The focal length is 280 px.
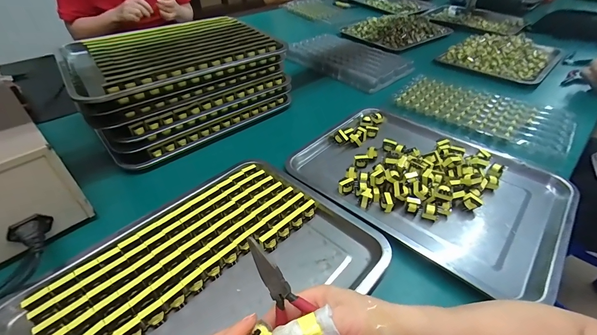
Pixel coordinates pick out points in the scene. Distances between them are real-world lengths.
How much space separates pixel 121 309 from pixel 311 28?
1.198 metres

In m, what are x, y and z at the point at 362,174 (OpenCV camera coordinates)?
(0.106, 0.012, 0.469)

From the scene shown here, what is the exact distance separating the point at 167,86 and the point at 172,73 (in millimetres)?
27

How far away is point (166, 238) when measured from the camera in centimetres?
37.3

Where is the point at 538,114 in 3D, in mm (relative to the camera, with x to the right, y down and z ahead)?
(517, -115, 607)

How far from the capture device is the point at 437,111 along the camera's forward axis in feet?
2.048

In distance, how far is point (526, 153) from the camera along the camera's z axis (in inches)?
20.52

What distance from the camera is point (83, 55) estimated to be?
0.576m

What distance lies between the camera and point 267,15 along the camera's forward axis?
4.328 ft

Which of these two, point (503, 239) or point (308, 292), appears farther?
point (503, 239)

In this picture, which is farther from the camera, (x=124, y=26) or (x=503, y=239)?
(x=124, y=26)

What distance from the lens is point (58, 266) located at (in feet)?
1.194

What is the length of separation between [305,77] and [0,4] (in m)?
1.820

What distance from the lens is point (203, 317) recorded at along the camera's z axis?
12.90 inches

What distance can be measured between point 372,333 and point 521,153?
509mm

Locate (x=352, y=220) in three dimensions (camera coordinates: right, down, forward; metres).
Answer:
(0.075, 0.074, 0.393)

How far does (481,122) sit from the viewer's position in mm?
590

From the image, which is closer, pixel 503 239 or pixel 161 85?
pixel 503 239

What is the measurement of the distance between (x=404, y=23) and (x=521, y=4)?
26.54 inches

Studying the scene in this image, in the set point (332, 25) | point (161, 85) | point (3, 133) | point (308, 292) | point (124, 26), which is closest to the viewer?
point (308, 292)

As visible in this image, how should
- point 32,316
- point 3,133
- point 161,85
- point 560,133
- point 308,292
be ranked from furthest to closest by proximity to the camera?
point 560,133
point 161,85
point 3,133
point 32,316
point 308,292

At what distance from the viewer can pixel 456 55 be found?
2.794 ft

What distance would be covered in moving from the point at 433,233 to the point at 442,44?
846 millimetres
